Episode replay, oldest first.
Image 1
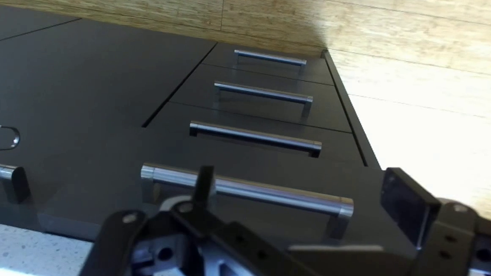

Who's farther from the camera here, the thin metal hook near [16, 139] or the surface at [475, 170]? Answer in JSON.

{"answer": "surface at [475, 170]"}

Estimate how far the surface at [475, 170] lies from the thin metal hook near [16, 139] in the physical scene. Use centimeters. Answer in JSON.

{"answer_cm": 139.1}

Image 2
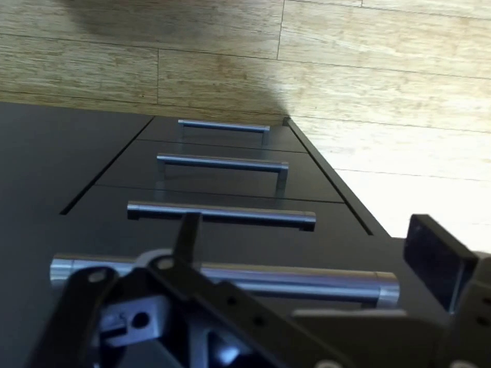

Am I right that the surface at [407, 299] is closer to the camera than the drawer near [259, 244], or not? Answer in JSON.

{"answer": true}

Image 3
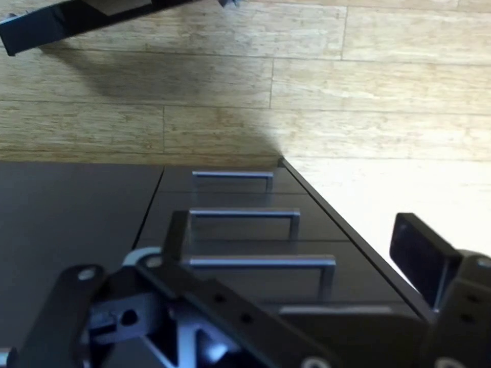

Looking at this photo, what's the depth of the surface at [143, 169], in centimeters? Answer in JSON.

{"answer_cm": 93.6}

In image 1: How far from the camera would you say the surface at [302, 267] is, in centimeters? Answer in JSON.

{"answer_cm": 7.7}

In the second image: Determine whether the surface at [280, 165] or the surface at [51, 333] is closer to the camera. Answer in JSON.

{"answer": "surface at [51, 333]"}

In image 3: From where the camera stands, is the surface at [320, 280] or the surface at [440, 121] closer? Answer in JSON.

{"answer": "surface at [320, 280]"}

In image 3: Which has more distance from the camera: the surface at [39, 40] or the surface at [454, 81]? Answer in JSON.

{"answer": "surface at [454, 81]"}

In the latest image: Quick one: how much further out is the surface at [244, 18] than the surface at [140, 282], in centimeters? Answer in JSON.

{"answer_cm": 89.5}

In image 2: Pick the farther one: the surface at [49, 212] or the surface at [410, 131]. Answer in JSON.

{"answer": "surface at [410, 131]"}

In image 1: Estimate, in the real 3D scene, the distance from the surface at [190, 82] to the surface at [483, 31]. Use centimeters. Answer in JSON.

{"answer_cm": 90.4}

